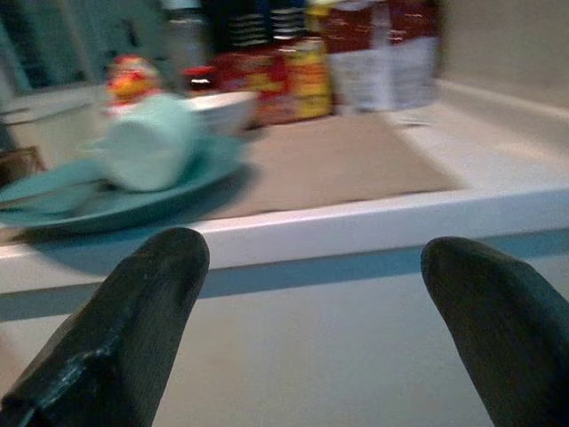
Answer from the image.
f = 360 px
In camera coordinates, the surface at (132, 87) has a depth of 57.7 centimetres.
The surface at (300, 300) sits 30.2 centimetres from the camera.
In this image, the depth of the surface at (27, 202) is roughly 31.6 centimetres.
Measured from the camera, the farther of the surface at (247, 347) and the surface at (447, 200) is the surface at (247, 347).
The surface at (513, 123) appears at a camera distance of 37.1 centimetres.
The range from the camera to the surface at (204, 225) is 27.4 centimetres.
